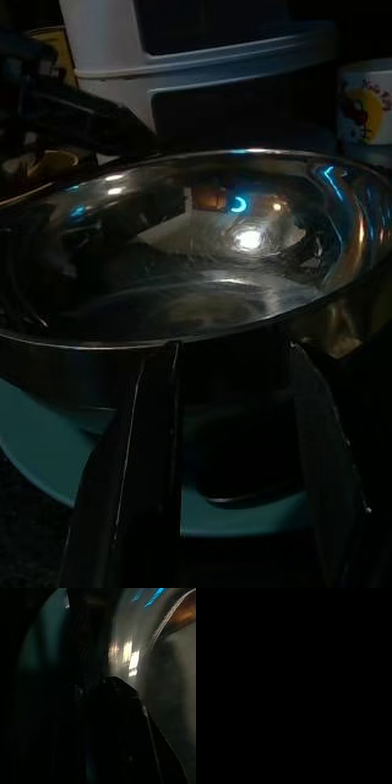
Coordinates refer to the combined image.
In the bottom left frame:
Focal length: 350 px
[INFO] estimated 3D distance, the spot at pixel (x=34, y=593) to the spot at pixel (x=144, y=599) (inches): 3.6
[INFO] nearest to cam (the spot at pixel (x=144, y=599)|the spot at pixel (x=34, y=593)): spot at pixel (x=144, y=599)
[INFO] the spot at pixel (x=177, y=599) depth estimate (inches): 5.9
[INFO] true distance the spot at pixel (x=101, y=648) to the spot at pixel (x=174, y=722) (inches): 2.2
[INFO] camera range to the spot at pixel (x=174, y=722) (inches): 6.1
